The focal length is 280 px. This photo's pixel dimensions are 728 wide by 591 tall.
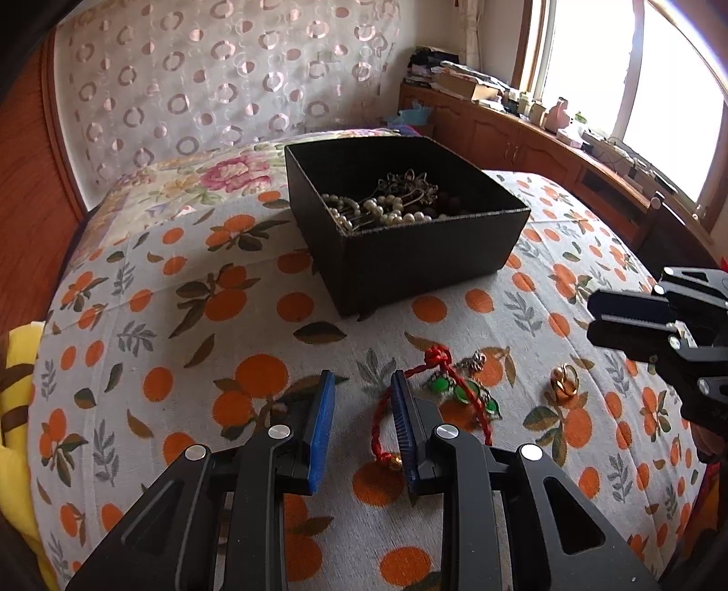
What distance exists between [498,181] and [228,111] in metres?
1.875

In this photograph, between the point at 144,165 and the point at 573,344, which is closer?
the point at 573,344

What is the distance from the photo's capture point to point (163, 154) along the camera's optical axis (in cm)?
130.8

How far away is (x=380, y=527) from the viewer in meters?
0.091

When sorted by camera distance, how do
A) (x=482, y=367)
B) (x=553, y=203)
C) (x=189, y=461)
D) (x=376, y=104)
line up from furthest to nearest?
(x=376, y=104)
(x=553, y=203)
(x=482, y=367)
(x=189, y=461)

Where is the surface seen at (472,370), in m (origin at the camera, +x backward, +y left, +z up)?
(-0.141, -0.058, -0.033)

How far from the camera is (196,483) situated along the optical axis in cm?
5.3

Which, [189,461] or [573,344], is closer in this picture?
[189,461]

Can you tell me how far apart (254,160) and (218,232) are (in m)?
0.925

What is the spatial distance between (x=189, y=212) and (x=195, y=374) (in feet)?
2.437

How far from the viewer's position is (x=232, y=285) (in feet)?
0.542

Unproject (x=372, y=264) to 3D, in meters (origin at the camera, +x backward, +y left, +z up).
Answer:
(-0.128, -0.004, 0.021)

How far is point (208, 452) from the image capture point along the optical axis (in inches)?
2.60

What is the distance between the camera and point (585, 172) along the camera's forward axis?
0.840m

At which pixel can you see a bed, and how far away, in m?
(191,318), 0.147 m

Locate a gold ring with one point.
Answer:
(564, 387)

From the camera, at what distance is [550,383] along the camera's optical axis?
0.137 meters

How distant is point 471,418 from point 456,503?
7.9cm

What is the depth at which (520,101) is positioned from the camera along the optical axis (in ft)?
3.904
